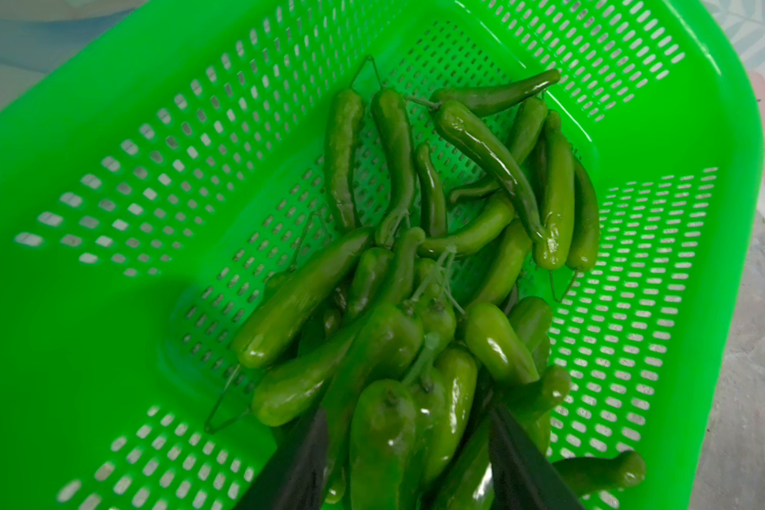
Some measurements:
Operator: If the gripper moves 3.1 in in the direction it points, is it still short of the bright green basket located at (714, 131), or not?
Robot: yes
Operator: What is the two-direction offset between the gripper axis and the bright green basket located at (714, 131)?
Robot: Go 20.2 cm right and 4.2 cm up.
